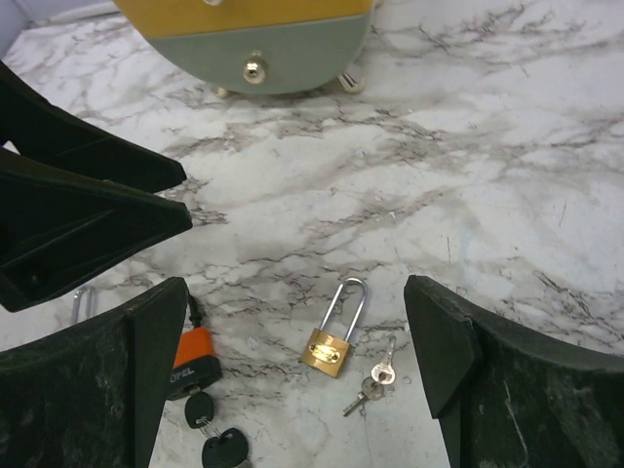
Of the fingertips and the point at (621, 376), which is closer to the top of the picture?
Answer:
The fingertips
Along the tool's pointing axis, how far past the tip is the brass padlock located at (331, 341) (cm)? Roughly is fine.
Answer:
Roughly 4 centimeters
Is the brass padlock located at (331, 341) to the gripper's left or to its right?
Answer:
Right
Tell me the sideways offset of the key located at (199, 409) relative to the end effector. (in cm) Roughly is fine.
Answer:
8 centimeters left
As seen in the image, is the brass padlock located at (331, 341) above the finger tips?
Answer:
No
